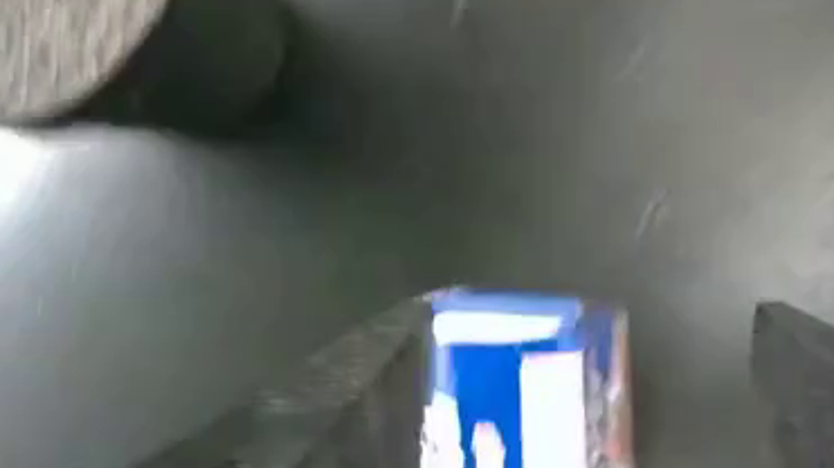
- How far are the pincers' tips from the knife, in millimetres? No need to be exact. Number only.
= no knife in view
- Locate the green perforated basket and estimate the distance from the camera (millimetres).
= not found
